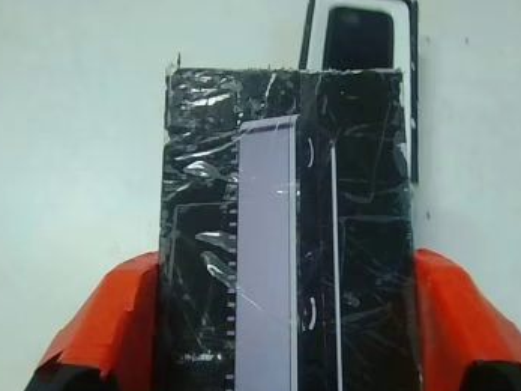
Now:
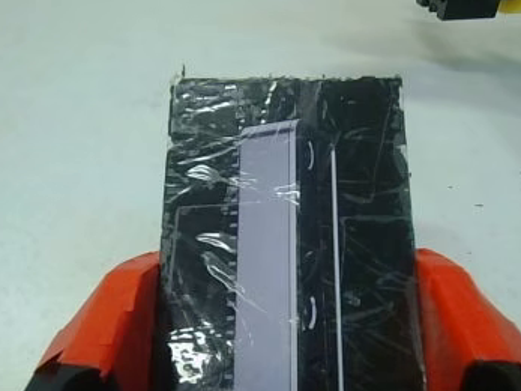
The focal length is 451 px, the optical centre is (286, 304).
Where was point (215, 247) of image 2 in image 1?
moved
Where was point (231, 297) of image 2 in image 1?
moved
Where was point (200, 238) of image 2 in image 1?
moved
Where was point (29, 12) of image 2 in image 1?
out of view
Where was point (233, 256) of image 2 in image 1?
moved
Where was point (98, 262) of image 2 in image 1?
hidden
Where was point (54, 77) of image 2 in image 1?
out of view
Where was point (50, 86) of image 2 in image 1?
out of view
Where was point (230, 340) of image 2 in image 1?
moved
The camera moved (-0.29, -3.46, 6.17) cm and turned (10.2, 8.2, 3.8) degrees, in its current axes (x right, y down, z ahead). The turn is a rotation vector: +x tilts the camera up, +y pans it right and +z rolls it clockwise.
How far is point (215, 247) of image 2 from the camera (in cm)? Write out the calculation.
Same point in image 1: it moved, so can't triangulate
Depth ≈ 11.2 cm
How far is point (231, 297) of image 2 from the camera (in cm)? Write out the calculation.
Same point in image 1: it moved, so can't triangulate
Depth ≈ 10.7 cm
